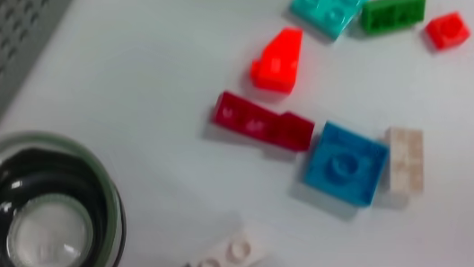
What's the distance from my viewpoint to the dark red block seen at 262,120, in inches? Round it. Estimated at 11 inches.
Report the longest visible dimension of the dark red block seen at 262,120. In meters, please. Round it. Best guess, 0.05 meters.
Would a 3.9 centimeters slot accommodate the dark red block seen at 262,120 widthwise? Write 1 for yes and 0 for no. 1
